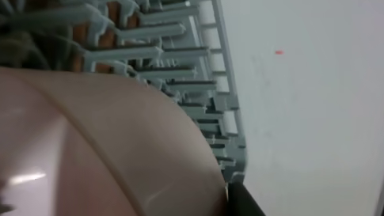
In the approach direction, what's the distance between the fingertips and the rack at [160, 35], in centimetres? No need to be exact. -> 22
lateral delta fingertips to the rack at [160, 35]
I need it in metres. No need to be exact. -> left 0.04
